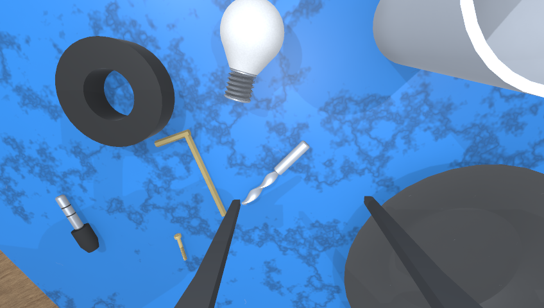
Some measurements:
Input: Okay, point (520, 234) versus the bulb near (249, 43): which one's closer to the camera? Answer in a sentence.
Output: Of point (520, 234) and the bulb near (249, 43), the lower depth value goes to the bulb near (249, 43).
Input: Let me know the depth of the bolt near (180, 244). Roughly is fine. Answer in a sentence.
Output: The range from the camera to the bolt near (180, 244) is 8 inches.
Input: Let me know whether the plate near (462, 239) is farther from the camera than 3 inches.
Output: Yes.
